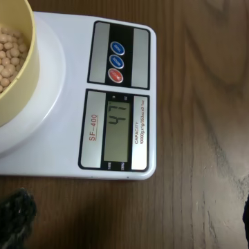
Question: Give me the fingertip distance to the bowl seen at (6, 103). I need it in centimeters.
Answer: 10.0 centimeters.

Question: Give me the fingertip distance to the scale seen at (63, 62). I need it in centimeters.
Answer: 13.9 centimeters.

